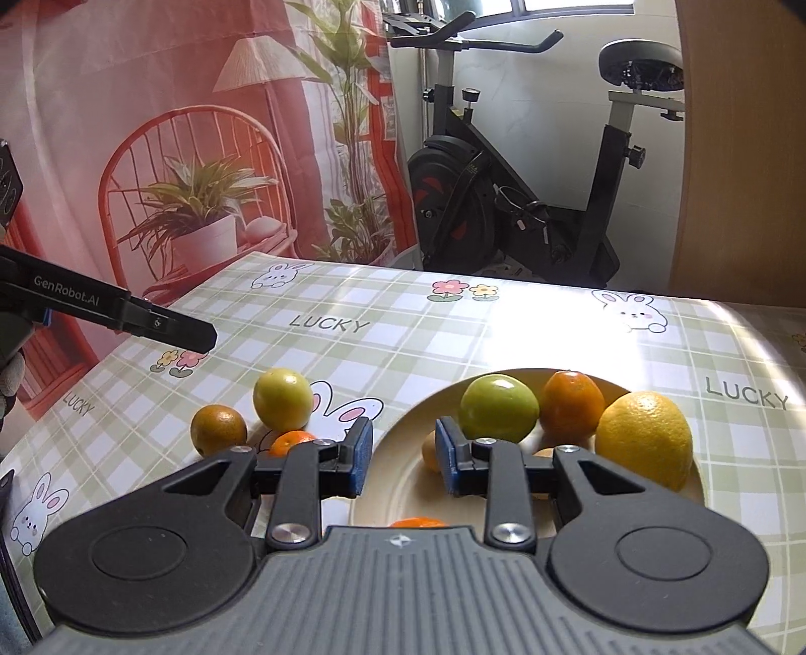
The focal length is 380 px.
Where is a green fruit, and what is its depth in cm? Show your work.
Pixel: (499, 408)
Edge pixels: (460, 404), (539, 410)
Size in the image = √((539 - 460)² + (410 - 404)²) = 79 px
True size ≈ 4.6 cm
Depth = focal length × true size / size in the image = 380 × 4.6 / 79 = 22.1 cm
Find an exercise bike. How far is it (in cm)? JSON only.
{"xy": [477, 210], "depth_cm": 108.7}
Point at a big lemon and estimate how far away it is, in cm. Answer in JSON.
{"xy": [642, 433], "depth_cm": 15.1}
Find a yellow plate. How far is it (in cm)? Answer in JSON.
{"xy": [398, 487], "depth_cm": 20.5}
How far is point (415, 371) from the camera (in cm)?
30.2
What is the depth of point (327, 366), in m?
0.325
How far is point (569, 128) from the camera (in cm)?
98.9
